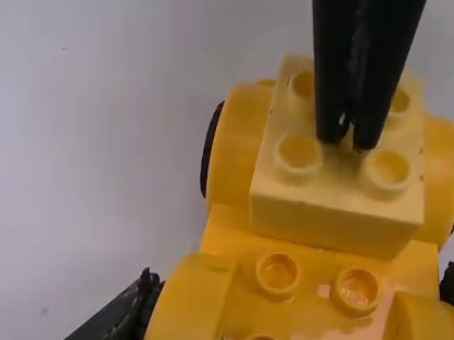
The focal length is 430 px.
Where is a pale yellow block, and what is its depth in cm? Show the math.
Position in the image: (337, 215)
Endpoints: (261, 143), (422, 173)
Apparent size = sqrt((422 - 261)**2 + (173 - 143)**2) = 164 px
Physical size ~ 3.2 cm
Distance = focal length * physical size / apparent size = 430 * 3.2 / 164 = 8.4 cm
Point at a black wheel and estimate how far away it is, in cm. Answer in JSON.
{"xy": [206, 163], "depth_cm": 10.2}
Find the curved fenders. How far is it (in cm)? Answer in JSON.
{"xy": [187, 318], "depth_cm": 6.9}
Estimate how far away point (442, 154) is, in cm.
9.3
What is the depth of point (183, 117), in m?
0.134
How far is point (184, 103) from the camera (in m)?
0.138
